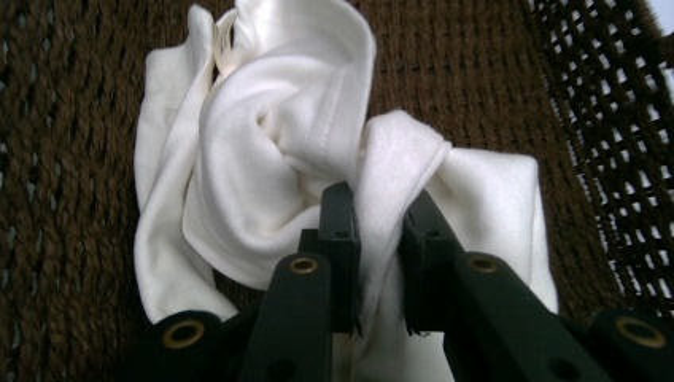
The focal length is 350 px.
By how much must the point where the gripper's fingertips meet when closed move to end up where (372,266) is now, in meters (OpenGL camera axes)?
(-0.001, -0.012, 0.026)

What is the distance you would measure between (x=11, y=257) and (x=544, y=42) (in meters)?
0.292

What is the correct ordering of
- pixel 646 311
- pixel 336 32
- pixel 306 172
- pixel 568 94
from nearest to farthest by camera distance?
pixel 306 172 < pixel 336 32 < pixel 646 311 < pixel 568 94

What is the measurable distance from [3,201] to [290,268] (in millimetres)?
84

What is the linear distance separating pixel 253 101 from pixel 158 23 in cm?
12.7

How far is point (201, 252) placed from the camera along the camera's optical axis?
13.7 cm

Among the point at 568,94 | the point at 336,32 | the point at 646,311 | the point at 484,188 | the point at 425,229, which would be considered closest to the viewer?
the point at 425,229

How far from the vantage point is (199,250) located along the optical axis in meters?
0.138

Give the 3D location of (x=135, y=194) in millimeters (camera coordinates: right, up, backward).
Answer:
(-100, -2, -170)

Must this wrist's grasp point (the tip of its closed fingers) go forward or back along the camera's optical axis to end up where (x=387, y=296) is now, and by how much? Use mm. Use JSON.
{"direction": "back", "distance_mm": 25}

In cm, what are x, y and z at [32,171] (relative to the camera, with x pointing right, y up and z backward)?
(-9.2, 0.6, -10.3)

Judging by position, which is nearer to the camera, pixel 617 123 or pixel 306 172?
pixel 306 172

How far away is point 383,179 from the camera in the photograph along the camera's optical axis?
9.5 centimetres

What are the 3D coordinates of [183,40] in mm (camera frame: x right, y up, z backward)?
(-93, 91, -208)

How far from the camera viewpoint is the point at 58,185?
0.113 m

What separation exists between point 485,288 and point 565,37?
0.220 meters

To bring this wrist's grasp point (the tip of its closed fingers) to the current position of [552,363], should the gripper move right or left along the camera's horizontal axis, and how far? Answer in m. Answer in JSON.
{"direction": "right", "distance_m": 0.021}

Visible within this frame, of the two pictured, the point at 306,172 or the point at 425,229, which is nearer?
the point at 425,229

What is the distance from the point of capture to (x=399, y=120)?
107mm

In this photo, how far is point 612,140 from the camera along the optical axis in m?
0.190

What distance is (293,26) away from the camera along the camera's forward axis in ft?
0.535

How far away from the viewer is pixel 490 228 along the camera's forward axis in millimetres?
97

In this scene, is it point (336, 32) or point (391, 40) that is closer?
point (336, 32)

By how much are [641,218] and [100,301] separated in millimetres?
257

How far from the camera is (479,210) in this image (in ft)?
0.331

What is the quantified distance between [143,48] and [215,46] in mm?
60

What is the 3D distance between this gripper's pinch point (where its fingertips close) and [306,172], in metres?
0.027
